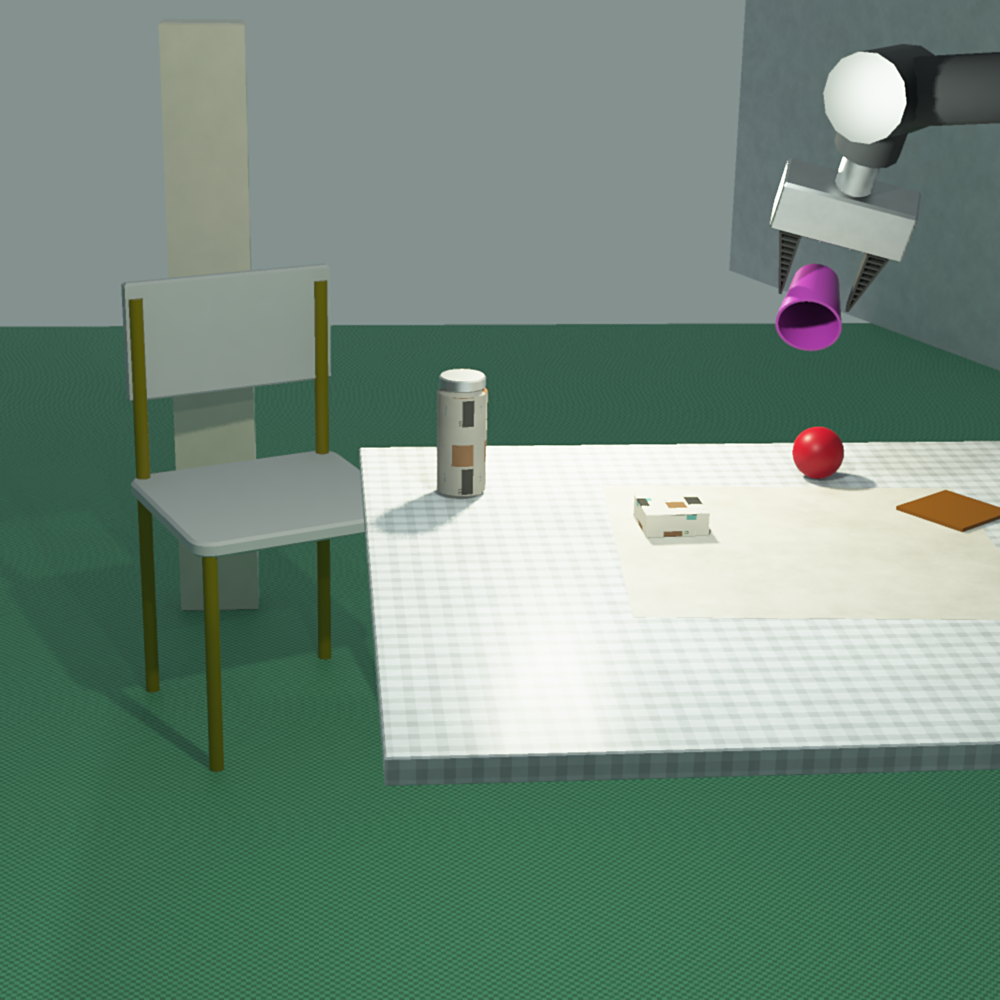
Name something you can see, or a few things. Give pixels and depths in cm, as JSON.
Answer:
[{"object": "tile", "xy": [952, 510], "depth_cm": 237.4}, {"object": "box", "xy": [671, 515], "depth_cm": 227.3}]

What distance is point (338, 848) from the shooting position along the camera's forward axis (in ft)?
11.05

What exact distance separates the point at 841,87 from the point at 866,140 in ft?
0.20

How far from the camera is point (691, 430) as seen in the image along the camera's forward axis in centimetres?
567.8

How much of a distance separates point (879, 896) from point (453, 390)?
139.8cm

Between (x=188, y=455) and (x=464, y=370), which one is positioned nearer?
(x=464, y=370)

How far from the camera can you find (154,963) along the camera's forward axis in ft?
9.93

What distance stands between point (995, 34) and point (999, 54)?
4470 millimetres

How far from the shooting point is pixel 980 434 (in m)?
5.70

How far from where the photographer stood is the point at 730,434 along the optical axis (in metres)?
5.65

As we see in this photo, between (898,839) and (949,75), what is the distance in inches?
72.24

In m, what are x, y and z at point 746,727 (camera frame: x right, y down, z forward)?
(0.231, 0.213, 1.813)

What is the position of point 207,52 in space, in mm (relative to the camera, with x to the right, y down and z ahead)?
(-595, -910, 3929)

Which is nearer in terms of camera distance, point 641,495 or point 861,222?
point 861,222

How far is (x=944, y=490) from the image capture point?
2.44 metres

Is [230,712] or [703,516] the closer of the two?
[703,516]

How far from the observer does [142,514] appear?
3.81m

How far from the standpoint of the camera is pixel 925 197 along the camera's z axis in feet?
21.53
